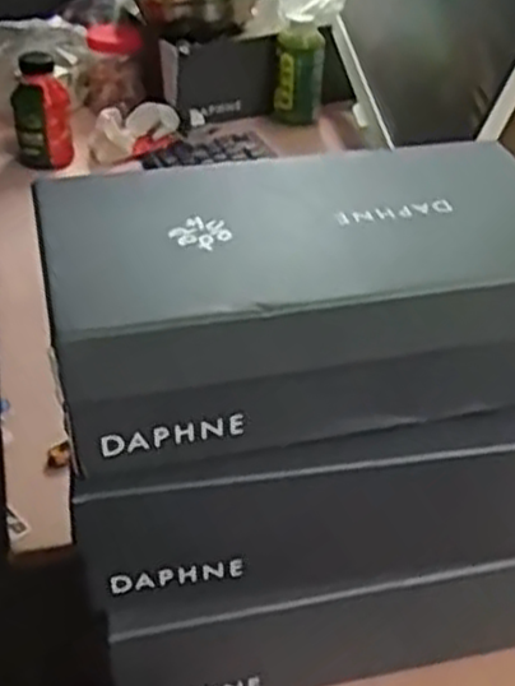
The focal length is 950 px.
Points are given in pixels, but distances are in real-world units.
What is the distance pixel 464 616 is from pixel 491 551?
53 millimetres

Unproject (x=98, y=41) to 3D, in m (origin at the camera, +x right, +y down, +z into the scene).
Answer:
(-0.216, -0.412, 1.305)

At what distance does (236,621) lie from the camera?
22.19 inches

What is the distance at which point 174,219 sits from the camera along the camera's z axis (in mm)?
520

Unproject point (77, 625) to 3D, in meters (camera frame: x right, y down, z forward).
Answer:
(-0.245, 0.386, 1.344)

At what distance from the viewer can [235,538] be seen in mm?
540

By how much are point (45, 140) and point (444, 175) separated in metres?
0.665

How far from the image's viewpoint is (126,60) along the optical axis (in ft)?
4.282

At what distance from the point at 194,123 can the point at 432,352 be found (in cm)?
82.0

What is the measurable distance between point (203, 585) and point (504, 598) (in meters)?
0.196

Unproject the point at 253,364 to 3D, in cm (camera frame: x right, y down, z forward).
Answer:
(-0.2, 1.0, 48.2)

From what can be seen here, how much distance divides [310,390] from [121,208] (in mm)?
142

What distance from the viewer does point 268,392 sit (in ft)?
1.629

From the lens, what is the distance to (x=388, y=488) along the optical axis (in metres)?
0.535

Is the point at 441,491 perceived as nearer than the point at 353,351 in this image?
No

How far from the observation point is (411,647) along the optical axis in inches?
24.20

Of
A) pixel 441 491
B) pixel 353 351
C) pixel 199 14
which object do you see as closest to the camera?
pixel 353 351

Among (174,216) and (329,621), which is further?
(329,621)

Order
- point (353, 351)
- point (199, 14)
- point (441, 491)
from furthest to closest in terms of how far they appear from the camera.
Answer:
point (199, 14) > point (441, 491) > point (353, 351)

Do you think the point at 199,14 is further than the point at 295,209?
Yes

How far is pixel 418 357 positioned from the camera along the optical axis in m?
0.506

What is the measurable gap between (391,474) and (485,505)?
0.068 meters

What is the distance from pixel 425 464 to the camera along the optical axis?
53.0 cm
